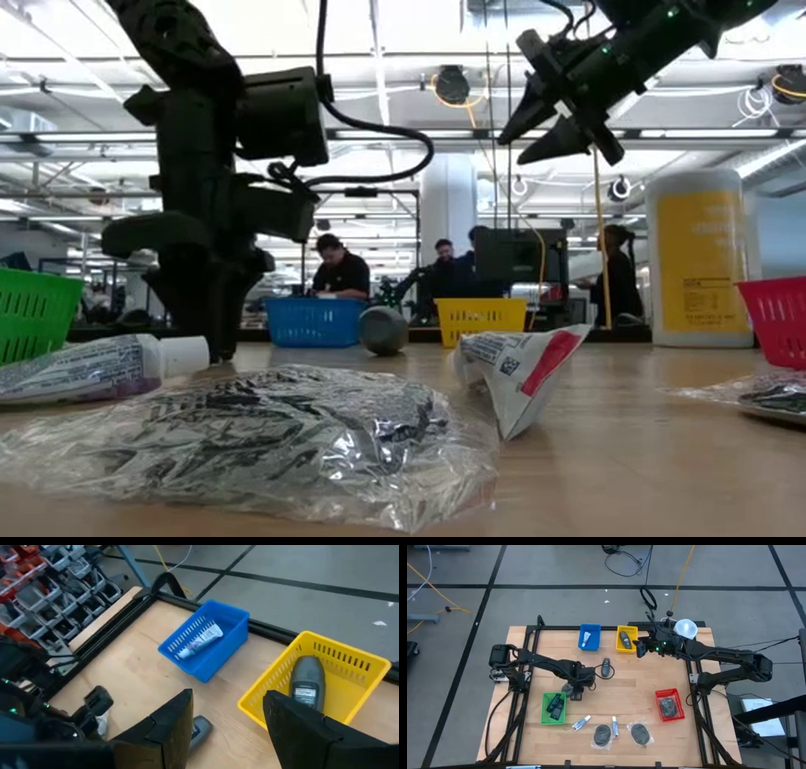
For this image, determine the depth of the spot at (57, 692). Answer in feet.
about 1.9 ft
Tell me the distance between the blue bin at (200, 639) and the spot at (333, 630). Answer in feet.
about 4.0 ft
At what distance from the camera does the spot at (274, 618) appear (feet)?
about 5.2 ft
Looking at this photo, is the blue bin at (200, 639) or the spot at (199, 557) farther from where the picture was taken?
the spot at (199, 557)
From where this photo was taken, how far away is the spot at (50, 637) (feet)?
about 6.5 ft
